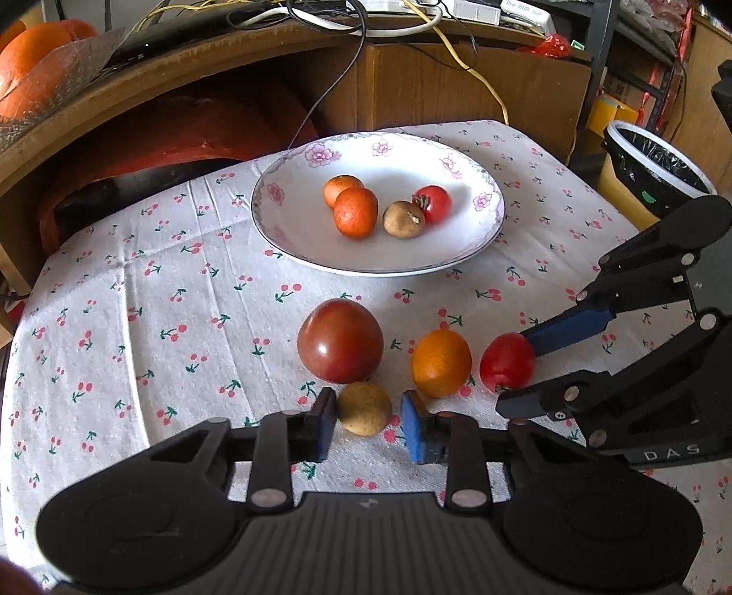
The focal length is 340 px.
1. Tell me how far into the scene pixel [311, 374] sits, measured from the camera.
Somewhere near 7.1 inches.
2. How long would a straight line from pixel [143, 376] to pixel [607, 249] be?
Estimated: 14.3 inches.
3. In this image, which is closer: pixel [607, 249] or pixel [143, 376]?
I'd say pixel [143, 376].
